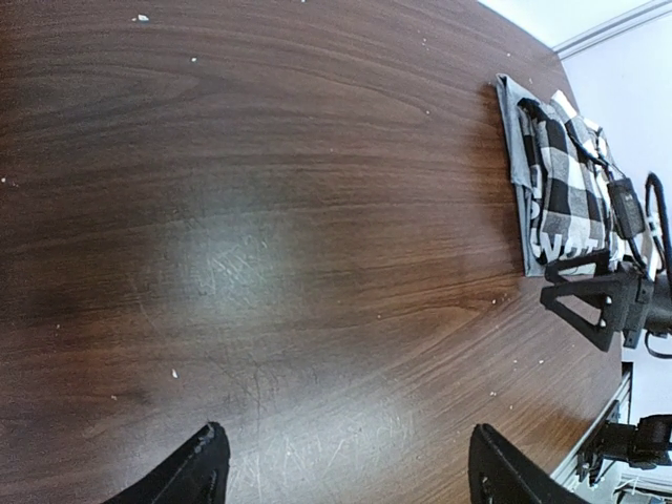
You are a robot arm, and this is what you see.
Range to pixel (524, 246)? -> 355 mm
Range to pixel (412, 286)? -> 269 mm
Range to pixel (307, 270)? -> 225 mm
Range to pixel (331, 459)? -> 217 mm
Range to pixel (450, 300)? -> 289 mm
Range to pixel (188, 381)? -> 179 mm
